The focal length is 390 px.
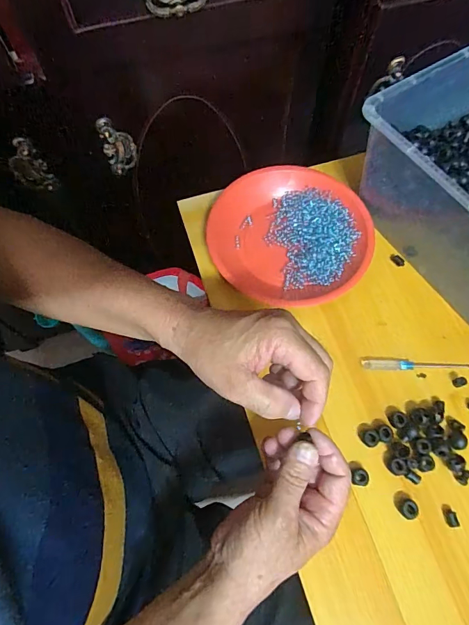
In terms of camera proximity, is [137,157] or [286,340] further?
[137,157]

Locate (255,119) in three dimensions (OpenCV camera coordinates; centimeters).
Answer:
(2.9, -27.0, 54.6)

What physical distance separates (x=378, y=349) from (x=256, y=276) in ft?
0.542

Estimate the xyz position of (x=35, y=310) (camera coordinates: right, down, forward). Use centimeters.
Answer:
(-19.1, -0.2, 37.5)

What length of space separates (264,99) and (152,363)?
1.225ft

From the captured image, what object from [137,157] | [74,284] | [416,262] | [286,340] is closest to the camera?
[286,340]

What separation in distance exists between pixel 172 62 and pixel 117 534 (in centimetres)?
48.2

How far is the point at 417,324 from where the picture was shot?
1.505ft

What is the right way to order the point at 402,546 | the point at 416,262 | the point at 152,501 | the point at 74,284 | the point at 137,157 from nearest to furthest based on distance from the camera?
1. the point at 74,284
2. the point at 402,546
3. the point at 152,501
4. the point at 416,262
5. the point at 137,157

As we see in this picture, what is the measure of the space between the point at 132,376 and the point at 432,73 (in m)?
0.469

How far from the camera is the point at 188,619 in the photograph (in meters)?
0.286

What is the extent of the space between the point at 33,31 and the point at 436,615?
65.7 centimetres

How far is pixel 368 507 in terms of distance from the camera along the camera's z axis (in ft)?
1.254

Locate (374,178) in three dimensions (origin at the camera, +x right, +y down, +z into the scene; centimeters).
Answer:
(16.7, -16.1, 46.9)

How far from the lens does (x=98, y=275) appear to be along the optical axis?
1.121 ft

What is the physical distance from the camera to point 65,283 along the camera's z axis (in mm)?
339

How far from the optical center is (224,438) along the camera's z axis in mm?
469

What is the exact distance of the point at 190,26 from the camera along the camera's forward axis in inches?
15.63

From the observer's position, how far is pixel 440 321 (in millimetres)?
462

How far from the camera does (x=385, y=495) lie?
0.385 metres

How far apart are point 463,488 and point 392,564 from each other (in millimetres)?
102

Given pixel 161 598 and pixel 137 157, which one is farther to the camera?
pixel 137 157

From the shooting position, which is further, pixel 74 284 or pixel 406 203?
pixel 406 203
